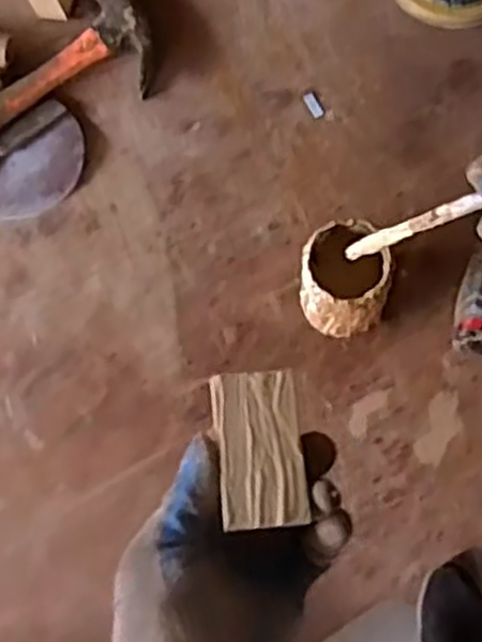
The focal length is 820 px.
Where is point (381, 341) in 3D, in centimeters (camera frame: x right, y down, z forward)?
(11.2, 1.6, 65.1)

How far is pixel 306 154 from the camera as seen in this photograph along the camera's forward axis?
27.08 inches

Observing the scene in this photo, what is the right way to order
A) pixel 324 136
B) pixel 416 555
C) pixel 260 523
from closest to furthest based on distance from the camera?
pixel 260 523, pixel 416 555, pixel 324 136

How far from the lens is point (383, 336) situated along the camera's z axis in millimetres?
652

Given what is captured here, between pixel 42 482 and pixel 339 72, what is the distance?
41.9cm

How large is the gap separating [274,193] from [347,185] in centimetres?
6.1

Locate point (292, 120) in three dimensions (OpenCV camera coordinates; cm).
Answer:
(4.5, -17.4, 69.7)

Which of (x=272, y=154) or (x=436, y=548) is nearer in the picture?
(x=436, y=548)

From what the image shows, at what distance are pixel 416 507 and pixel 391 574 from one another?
0.051 m

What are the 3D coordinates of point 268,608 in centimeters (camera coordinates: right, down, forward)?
(1.4, 14.9, 43.8)

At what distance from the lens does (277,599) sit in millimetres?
443

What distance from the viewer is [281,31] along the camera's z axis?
28.16 inches

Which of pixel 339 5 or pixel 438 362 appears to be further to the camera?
pixel 339 5

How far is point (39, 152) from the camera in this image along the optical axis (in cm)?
68.7

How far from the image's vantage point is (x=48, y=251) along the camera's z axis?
0.677 meters

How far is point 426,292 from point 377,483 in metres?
0.156

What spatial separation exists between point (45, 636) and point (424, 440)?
31.3cm

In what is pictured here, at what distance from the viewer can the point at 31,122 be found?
27.32 inches

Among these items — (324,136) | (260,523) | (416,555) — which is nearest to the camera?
(260,523)

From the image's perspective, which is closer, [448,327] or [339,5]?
[448,327]

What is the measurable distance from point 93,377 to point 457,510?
296 millimetres

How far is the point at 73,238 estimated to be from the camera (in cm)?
68.0

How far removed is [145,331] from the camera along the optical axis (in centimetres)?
65.9
